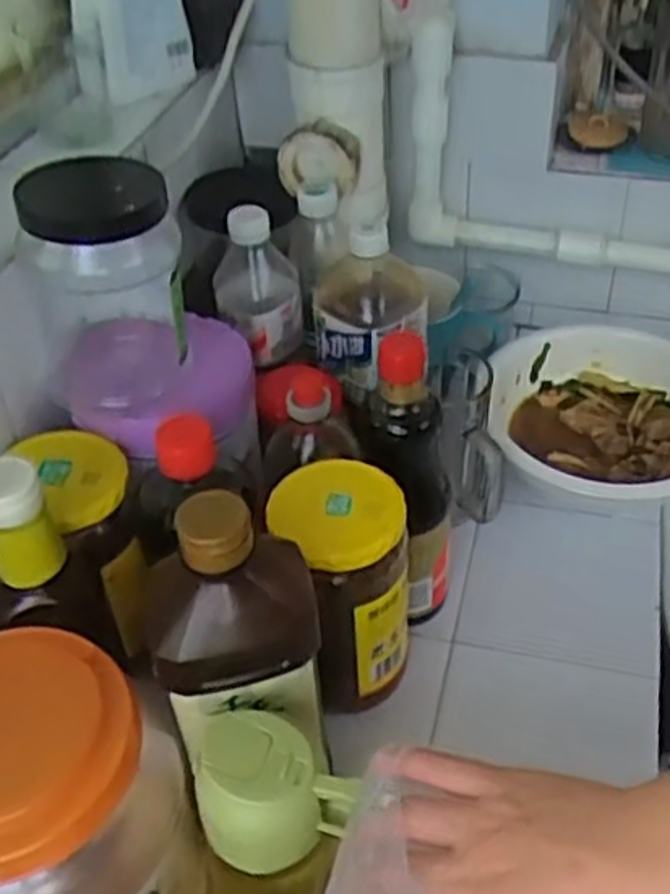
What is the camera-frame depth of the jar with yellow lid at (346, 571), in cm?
60.5
